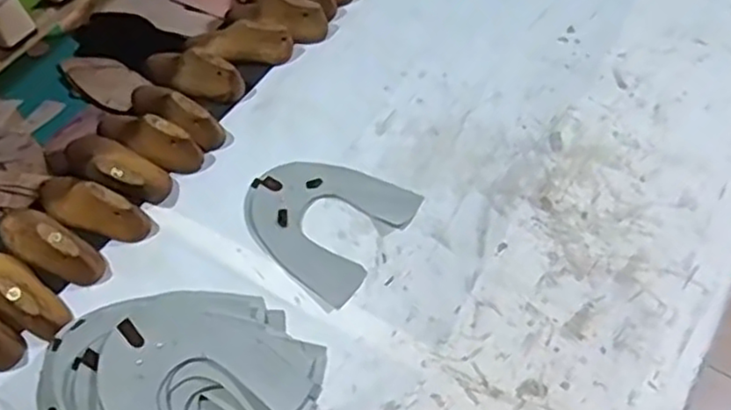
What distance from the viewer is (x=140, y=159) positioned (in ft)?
2.46

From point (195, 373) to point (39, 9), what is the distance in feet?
1.63

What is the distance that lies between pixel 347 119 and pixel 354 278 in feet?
0.73

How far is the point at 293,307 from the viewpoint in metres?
0.68

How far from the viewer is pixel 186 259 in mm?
718

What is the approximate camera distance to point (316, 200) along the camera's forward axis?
75.0 centimetres

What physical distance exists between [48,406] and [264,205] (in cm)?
28.6

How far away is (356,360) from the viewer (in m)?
0.64

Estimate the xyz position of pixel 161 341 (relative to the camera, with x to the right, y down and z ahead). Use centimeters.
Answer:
(-18.2, 12.1, 60.6)

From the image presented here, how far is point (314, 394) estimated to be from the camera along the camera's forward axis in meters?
0.62

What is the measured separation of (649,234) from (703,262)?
56 millimetres

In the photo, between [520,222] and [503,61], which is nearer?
[520,222]

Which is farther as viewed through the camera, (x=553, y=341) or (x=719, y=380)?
(x=719, y=380)

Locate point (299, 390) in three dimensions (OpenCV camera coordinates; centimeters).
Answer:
(-6.0, 16.7, 61.4)

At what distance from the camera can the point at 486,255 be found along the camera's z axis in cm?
69.9

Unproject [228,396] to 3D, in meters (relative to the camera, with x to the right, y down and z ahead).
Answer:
(-0.119, 0.167, 0.594)

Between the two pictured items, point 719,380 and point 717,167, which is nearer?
point 717,167

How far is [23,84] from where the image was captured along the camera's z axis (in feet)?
3.58

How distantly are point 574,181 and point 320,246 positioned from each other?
0.938ft

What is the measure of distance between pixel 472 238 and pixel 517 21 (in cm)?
35.4

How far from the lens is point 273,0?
2.864 feet

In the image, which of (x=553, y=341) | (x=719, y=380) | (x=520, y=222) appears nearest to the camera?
(x=553, y=341)

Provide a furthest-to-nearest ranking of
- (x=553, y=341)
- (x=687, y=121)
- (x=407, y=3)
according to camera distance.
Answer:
1. (x=407, y=3)
2. (x=687, y=121)
3. (x=553, y=341)
